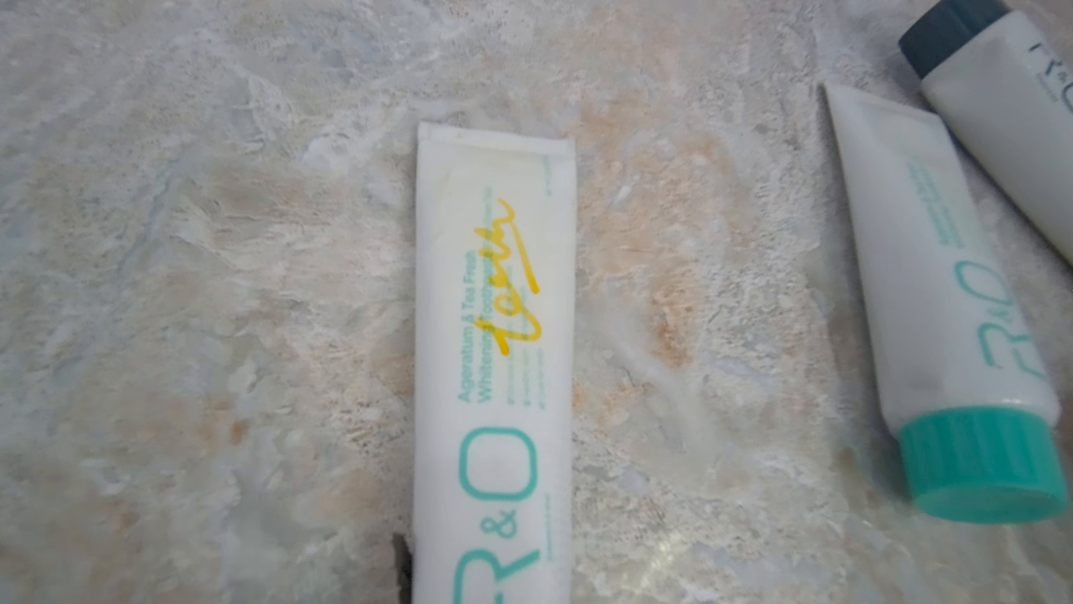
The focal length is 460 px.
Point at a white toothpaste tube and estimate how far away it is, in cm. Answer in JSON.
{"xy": [969, 404], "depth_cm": 11.5}
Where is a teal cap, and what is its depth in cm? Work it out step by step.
Location: (982, 467)
Opposite edges: (977, 407), (987, 523)
Size in the image = sqrt((987 - 977)^2 + (523 - 407)^2) = 116 px
Physical size: about 2.9 cm
Depth = focal length * physical size / size in the image = 460 * 2.9 / 116 = 11.5 cm
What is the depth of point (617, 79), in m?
0.17
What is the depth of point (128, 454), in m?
0.10
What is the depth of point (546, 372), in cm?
9.6
